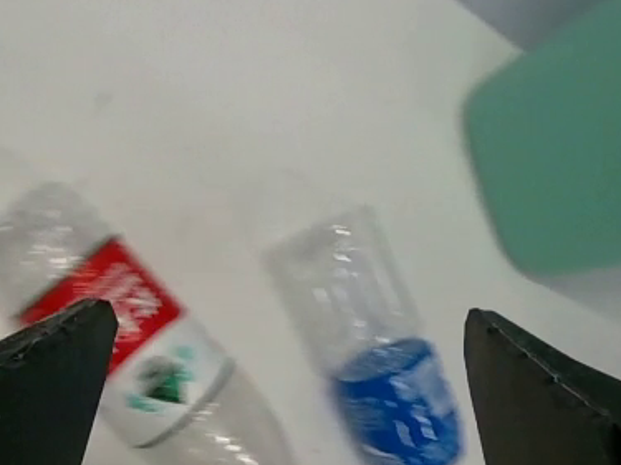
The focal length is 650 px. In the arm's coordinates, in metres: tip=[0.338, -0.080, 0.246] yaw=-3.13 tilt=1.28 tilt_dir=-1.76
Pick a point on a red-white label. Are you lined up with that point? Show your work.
Red-white label: at (115, 275)
Spot straight below the gripper: (49, 401)
Error right in the image ≈ 0.008 m
Error up in the image ≈ 0.052 m
Image right, in the arm's axes = (cos(yaw), sin(yaw)) = (cos(-3.13), sin(-3.13)) = (-1.000, -0.012)
Image up, in the arm's axes = (-sin(yaw), cos(yaw)) = (0.012, -1.000)
Move = error right × image right + error up × image up = 0.008 × (-1.000, -0.012) + 0.052 × (0.012, -1.000) = (-0.007, -0.052) m
New position = tip + move = (0.338, -0.080) + (-0.007, -0.052) = (0.331, -0.132) m
Length of the move = √((-0.007)² + (-0.052)²) = 0.052 m
Lined up (within 0.02 m)? 0.052 ≥ 0.02, so no
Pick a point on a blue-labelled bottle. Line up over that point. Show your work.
Blue-labelled bottle: at (350, 306)
Spot straight below the gripper: (49, 401)
Error right in the image ≈ 0.167 m
Error up in the image ≈ 0.068 m
Image right, in the arm's axes = (cos(yaw), sin(yaw)) = (cos(-3.13), sin(-3.13)) = (-1.000, -0.012)
Image up, in the arm's axes = (-sin(yaw), cos(yaw)) = (0.012, -1.000)
Move = error right × image right + error up × image up = 0.167 × (-1.000, -0.012) + 0.068 × (0.012, -1.000) = (-0.166, -0.070) m
New position = tip + move = (0.338, -0.080) + (-0.166, -0.070) = (0.172, -0.150) m
Length of the move = √((-0.166)² + (-0.070)²) = 0.180 m
Already lined up (within 0.02 m)? 0.180 ≥ 0.02, so no
